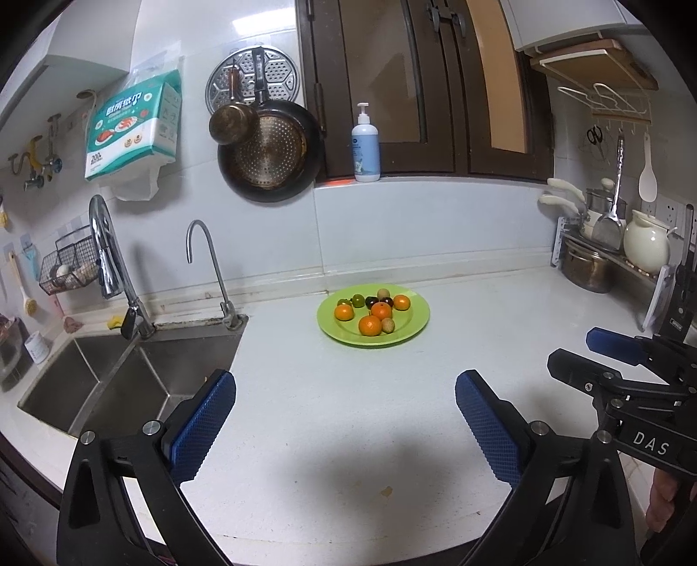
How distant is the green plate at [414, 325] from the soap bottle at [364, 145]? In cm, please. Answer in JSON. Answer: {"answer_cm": 38.4}
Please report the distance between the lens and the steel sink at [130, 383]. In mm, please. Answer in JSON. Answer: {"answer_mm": 465}
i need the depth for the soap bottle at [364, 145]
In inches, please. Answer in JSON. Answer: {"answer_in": 20.0}
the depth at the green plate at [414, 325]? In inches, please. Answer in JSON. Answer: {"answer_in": 18.2}
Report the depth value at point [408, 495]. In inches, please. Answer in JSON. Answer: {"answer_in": 8.5}
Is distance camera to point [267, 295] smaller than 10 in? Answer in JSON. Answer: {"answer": false}
